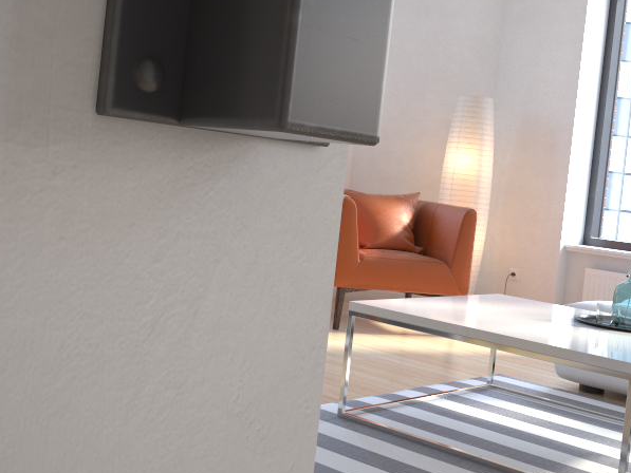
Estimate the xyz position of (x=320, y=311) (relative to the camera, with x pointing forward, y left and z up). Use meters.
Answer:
(0.42, 0.00, -0.03)

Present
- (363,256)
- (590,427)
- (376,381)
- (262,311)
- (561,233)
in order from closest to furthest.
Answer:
(262,311)
(590,427)
(376,381)
(363,256)
(561,233)

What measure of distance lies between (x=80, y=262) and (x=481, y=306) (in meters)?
3.53

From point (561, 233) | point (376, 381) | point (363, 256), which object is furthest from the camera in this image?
point (561, 233)

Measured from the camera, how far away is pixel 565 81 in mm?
6502

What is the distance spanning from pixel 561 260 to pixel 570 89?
119cm

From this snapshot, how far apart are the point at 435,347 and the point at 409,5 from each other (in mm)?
2729

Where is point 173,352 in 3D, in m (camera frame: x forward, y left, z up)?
(0.35, 0.05, -0.04)

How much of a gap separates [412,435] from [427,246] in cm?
282

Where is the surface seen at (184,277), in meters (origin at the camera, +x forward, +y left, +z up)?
(0.35, 0.05, -0.02)

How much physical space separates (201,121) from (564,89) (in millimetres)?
6505

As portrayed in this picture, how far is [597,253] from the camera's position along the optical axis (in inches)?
253

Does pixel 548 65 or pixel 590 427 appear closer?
pixel 590 427

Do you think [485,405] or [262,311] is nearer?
[262,311]

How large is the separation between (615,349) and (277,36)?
2.91 meters

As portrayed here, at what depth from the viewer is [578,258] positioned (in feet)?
21.6

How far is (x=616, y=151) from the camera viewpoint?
6742 mm

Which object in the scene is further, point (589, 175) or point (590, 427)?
point (589, 175)

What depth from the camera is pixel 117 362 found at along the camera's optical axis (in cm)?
33

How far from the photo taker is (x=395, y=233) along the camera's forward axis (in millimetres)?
5877

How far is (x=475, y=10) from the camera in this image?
6813 millimetres

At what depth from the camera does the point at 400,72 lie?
6812 mm

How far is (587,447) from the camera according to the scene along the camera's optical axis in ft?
11.4
